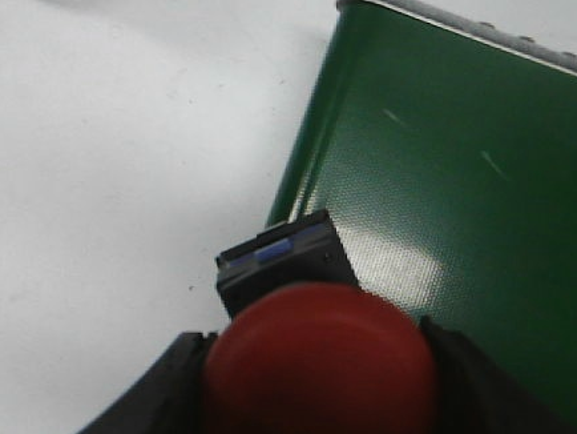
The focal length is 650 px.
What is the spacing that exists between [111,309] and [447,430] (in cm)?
18.1

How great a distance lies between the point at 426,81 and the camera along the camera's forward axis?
195mm

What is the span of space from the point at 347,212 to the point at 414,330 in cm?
8.7

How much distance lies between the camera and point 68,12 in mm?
261

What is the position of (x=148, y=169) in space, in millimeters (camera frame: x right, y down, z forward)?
(-55, -19, 261)

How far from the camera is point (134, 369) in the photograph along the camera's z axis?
0.850 ft

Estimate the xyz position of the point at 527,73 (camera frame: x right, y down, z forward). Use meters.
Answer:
(0.072, -0.043, 0.195)

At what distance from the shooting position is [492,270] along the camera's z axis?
7.67 inches

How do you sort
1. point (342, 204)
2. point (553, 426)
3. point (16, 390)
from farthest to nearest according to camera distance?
point (16, 390), point (342, 204), point (553, 426)

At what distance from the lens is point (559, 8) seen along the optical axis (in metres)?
0.268

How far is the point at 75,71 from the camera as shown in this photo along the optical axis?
10.27 inches

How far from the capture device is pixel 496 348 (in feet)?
0.638

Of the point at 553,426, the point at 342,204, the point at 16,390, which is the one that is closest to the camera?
the point at 553,426

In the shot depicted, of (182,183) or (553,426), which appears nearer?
(553,426)

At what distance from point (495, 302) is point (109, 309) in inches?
5.81

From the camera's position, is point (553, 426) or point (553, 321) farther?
point (553, 321)

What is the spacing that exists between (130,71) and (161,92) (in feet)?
0.047

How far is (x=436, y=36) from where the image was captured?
0.638 feet

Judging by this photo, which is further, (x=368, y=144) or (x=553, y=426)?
(x=368, y=144)

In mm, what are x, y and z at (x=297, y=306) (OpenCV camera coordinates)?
(1, 15, 106)

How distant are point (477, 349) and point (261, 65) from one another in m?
0.179

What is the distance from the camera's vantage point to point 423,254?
7.65 inches

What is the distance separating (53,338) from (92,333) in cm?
1.5
